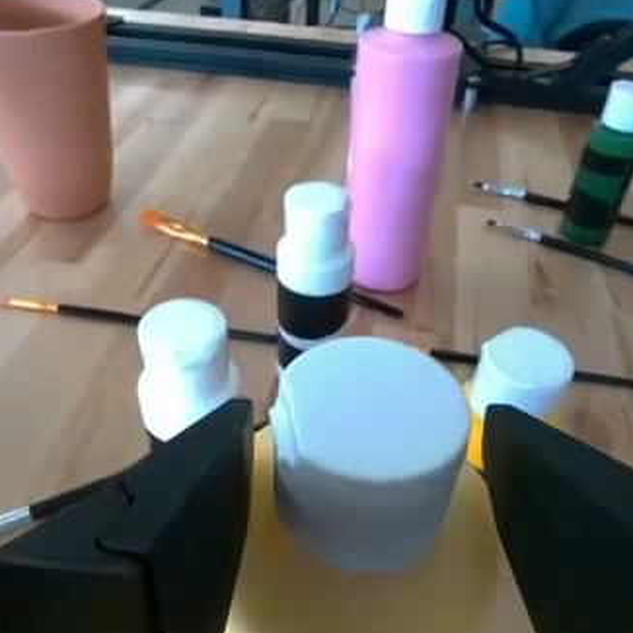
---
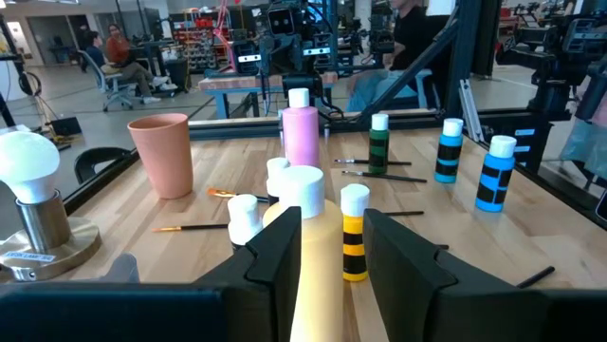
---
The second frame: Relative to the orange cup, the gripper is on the right.
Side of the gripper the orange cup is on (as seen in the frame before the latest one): left
